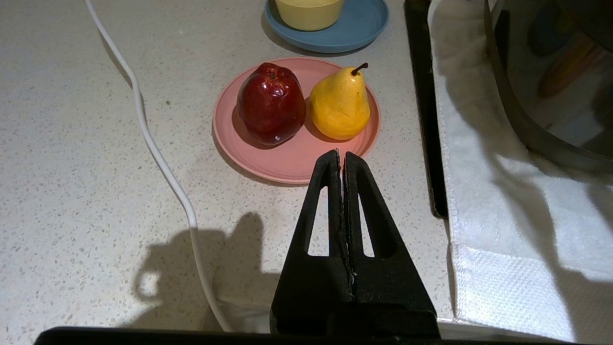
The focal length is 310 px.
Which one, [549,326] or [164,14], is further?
[164,14]

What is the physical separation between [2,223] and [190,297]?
206 millimetres

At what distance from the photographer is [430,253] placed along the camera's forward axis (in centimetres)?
29.6

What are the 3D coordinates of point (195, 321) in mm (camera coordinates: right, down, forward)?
(-94, 121, 258)

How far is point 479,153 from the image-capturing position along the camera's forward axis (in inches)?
14.00

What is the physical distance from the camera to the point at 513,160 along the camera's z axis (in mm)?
353

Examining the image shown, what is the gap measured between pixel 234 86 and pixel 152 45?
0.166 metres

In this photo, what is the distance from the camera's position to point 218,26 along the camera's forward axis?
0.466m

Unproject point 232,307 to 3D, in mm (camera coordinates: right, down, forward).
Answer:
(-64, 113, 266)

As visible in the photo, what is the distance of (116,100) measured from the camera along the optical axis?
1.259 feet

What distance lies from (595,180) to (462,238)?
183 mm

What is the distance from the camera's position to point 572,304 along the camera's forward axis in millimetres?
272

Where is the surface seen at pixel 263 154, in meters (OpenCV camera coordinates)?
(-0.049, -0.024, 0.345)

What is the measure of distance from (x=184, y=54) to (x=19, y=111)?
0.208m

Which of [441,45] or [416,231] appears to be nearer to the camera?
[416,231]

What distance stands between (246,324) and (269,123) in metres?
0.188

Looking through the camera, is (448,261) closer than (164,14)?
Yes

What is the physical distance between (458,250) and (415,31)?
13.84 inches

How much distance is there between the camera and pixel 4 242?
28.9 cm

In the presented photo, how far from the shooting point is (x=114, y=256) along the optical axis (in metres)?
0.285

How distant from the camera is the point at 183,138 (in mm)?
357
